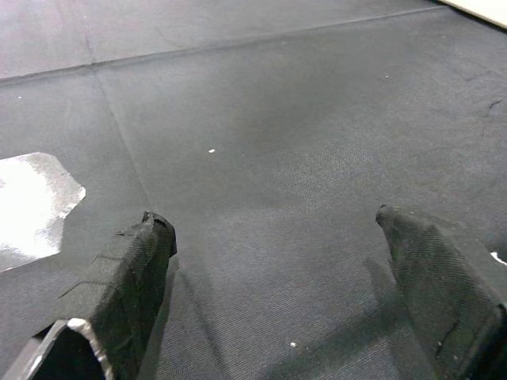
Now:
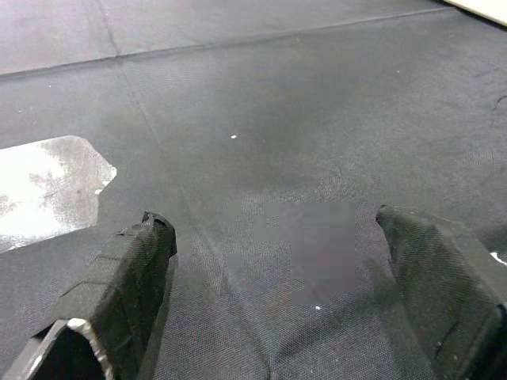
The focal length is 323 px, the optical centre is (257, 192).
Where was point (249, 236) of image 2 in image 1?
[222, 263]
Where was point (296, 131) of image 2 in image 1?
[278, 144]
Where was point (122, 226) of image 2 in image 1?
[87, 253]
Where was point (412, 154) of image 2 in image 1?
[399, 167]
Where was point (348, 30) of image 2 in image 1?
[336, 32]
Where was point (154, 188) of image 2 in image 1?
[124, 209]
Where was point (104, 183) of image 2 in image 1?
[71, 205]
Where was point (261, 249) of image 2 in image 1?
[235, 278]
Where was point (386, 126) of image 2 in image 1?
[373, 136]
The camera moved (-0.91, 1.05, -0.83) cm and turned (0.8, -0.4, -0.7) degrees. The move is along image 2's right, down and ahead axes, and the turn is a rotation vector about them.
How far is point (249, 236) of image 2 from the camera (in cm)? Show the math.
In image 1: (222, 263)
Lens distortion: small
Corrected for the turn = (222, 263) rotated by (-0.8, 0.4, 0.7) degrees = (223, 267)
Shift in y = 267 - 236 = 31 px
Pixels from centre = 267 - 192 = 75 px
Depth = (focal length * move down - pixels from centre * move ahead) / shift = (323 * 1.05 - 75 * (-0.83)) / 31 = (339.15 - (-62.25)) / 31 = 401.4 / 31 = 12.9 cm
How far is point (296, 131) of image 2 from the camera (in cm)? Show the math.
In image 1: (278, 144)
Lens distortion: small
Corrected for the turn = (278, 144) rotated by (-0.8, 0.4, 0.7) degrees = (281, 149)
Shift in y = 149 - 131 = 18 px
Pixels from centre = 149 - 192 = -43 px
Depth = (focal length * move down - pixels from centre * move ahead) / shift = (323 * 1.05 - (-43) * (-0.83)) / 18 = (339.15 - 35.69) / 18 = 303.46 / 18 = 16.9 cm
